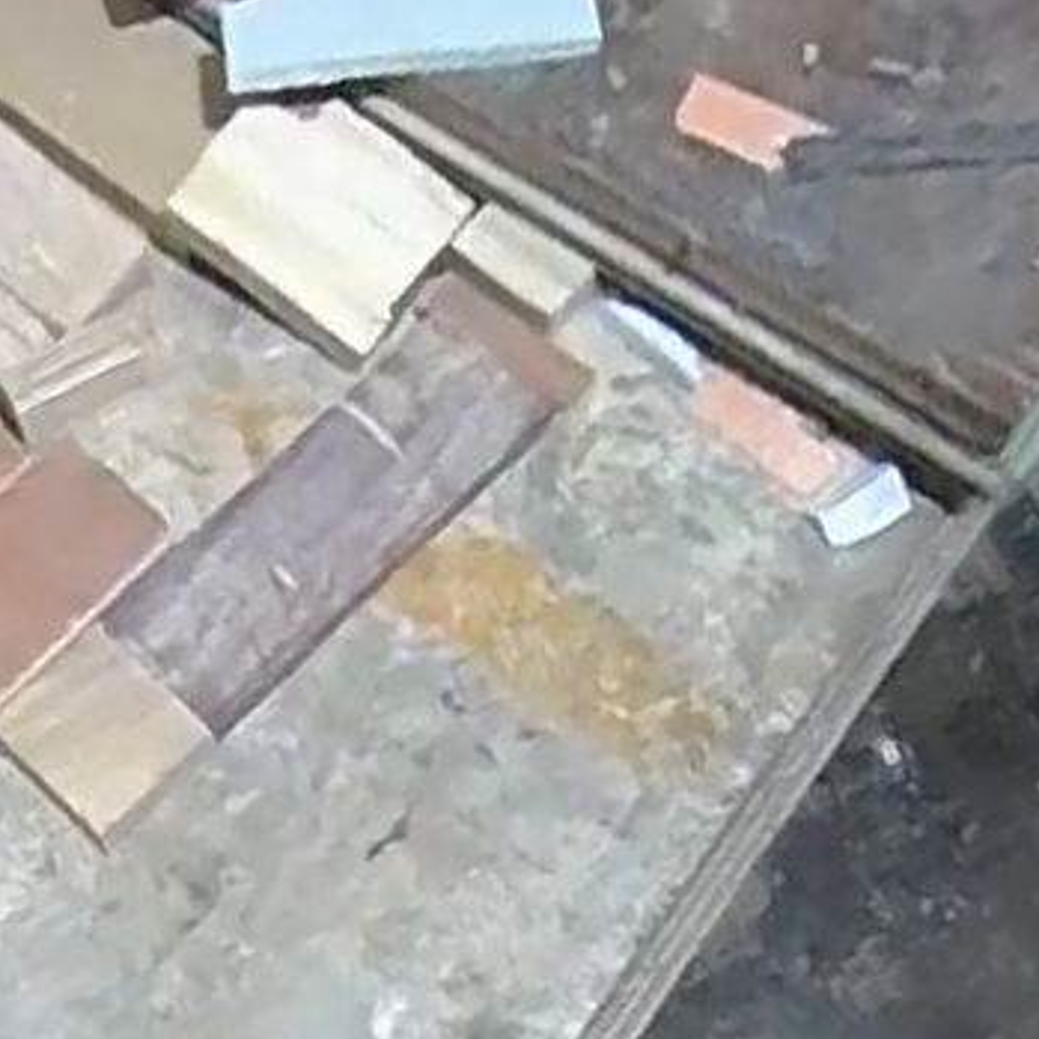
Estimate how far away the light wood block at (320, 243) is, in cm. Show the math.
Edges: (209, 137), (417, 285)
Actual size ≈ 8.2 cm
Apparent size = √((417 − 209)² + (285 − 137)²) = 255 px
Focal length ≈ 1840 px
Depth = focal length × actual size / apparent size = 1840 × 8.2 / 255 = 59.2 cm
